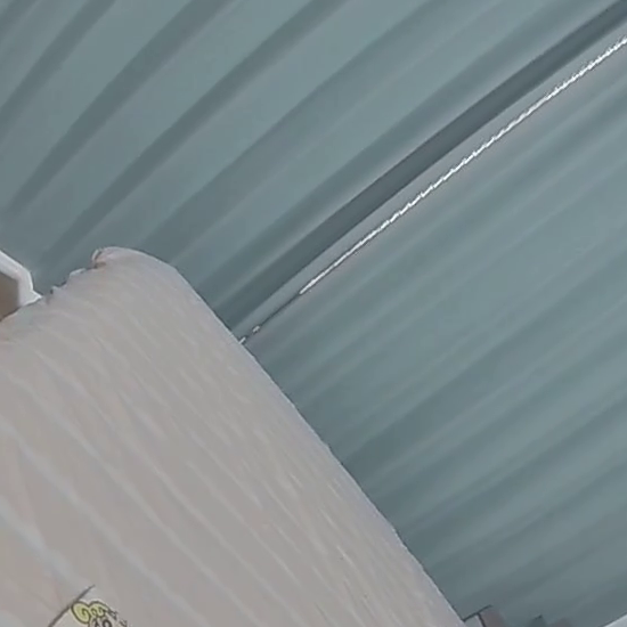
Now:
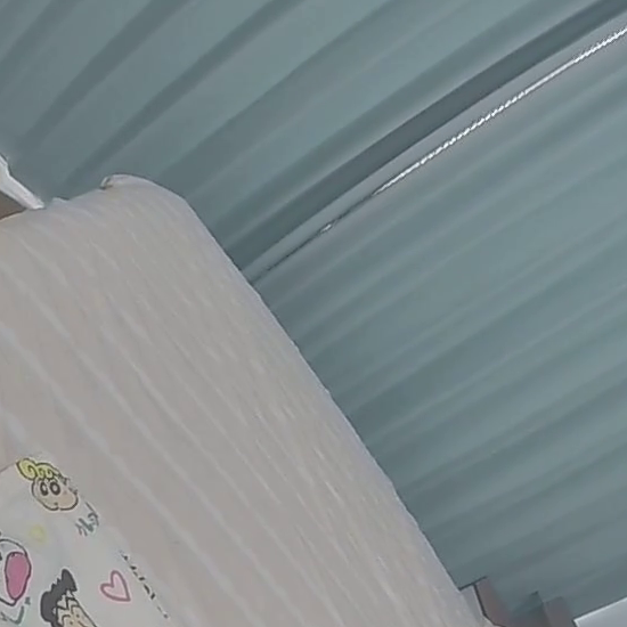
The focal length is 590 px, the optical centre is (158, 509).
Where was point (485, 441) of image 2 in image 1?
[481, 476]
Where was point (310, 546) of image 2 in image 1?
[331, 620]
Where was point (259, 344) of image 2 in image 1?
[261, 412]
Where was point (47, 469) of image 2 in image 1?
[98, 607]
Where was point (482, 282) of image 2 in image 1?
[469, 322]
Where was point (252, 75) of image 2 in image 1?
[232, 135]
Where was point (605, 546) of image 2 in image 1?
[605, 565]
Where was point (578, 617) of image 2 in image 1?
out of view
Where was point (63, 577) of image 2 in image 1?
out of view
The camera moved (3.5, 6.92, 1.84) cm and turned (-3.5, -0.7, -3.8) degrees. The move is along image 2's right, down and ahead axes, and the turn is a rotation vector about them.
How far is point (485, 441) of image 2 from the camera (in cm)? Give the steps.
In image 1: (481, 476)
Lens distortion: too large to triangulate
Estimated depth: about 167.9 cm
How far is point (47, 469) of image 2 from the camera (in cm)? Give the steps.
In image 1: (98, 607)
Lens distortion: small
Without the rotation = (98, 607) rotated by (3.5, 0.7, 3.8) degrees = (101, 566)
Shift in y = 566 - 469 = 97 px
Pixels from centre = 566 - 509 = 57 px
Depth = (focal length * move down - pixels from centre * move ahead) / shift = (590 * 6.92 - 57 * 1.84) / 97 = (4082.8 - 104.88) / 97 = 3977.92 / 97 = 41.0 cm
